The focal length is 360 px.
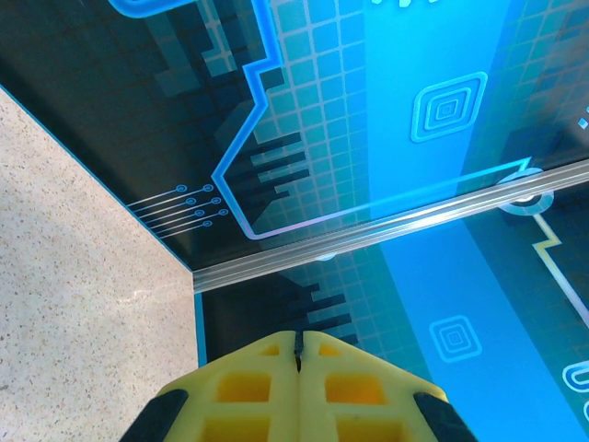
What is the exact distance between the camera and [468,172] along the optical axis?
2.415 ft

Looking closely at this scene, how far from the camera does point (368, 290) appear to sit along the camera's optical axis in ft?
2.476

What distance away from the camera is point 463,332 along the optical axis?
67.6 centimetres

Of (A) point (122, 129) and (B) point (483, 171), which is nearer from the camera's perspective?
(A) point (122, 129)

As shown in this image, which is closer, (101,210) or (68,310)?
(68,310)

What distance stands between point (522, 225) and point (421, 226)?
0.209 meters

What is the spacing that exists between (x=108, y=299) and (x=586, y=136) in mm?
917

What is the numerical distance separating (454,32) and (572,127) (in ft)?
1.309

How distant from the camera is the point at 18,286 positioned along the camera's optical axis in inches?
12.72

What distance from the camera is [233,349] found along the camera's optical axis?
77.0cm

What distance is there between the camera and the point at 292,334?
0.087m

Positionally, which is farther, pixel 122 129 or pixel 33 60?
pixel 122 129

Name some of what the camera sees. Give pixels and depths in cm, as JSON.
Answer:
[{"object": "key", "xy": [297, 348], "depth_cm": 7.9}]

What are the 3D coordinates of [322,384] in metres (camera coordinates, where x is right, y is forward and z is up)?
(0.005, 0.065, -0.030)

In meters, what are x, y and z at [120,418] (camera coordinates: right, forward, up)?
(-0.201, 0.409, -0.228)

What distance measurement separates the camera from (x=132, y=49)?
40.2cm

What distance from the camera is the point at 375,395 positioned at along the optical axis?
6.8 centimetres

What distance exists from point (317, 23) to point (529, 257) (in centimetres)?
62.7
